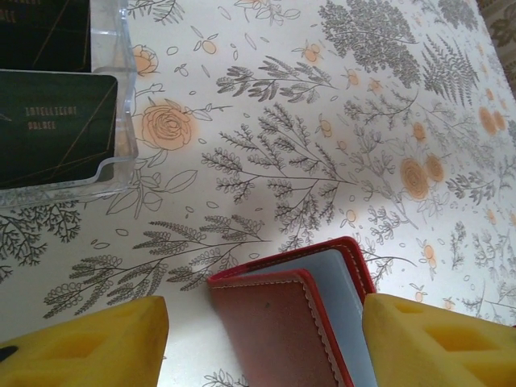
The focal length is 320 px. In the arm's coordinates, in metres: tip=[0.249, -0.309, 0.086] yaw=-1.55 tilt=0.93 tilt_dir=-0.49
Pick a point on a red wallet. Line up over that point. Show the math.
Red wallet: at (289, 306)
Spot straight below the gripper: (186, 306)
Offset right in the picture ≈ 0.014 m
Offset up in the picture ≈ 0.001 m
Picture right, in the arm's axes = (cos(yaw), sin(yaw)) = (cos(-1.55), sin(-1.55)) = (0.021, -1.000)
Picture up, in the arm's axes = (-sin(yaw), cos(yaw)) = (1.000, 0.021)
Move = offset right · picture right + offset up · picture up = 0.014 · (0.021, -1.000) + 0.001 · (1.000, 0.021) = (0.001, -0.014) m
New position = tip + move = (0.249, -0.309) + (0.001, -0.014) = (0.250, -0.323) m
Distance to move = √(0.001² + (-0.014)²) = 0.014 m
Lined up before the move (within 0.02 m)? 0.014 < 0.02, so yes
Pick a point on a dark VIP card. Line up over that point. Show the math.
Dark VIP card: at (58, 117)
Spot straight below the gripper: (186, 306)
Offset right in the picture ≈ -0.064 m
Offset up in the picture ≈ 0.063 m
Picture right, in the arm's axes = (cos(yaw), sin(yaw)) = (cos(-1.55), sin(-1.55)) = (0.021, -1.000)
Picture up, in the arm's axes = (-sin(yaw), cos(yaw)) = (1.000, 0.021)
Move = offset right · picture right + offset up · picture up = -0.064 · (0.021, -1.000) + 0.063 · (1.000, 0.021) = (0.062, 0.065) m
New position = tip + move = (0.249, -0.309) + (0.062, 0.065) = (0.311, -0.244) m
Distance to move = √(0.062² + 0.065²) = 0.090 m
Lined up before the move (within 0.02 m)? 0.090 ≥ 0.02, so no
